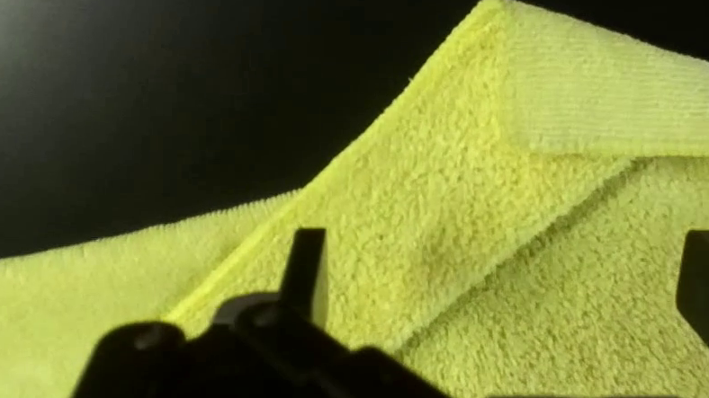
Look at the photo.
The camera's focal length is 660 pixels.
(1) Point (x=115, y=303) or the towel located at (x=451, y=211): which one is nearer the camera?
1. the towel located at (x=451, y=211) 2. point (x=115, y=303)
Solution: 1
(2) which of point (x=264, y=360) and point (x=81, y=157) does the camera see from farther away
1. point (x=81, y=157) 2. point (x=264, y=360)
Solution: 1
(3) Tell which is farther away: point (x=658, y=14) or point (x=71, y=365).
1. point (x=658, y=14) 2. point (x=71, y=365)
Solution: 2
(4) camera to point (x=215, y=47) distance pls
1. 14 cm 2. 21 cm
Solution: 2
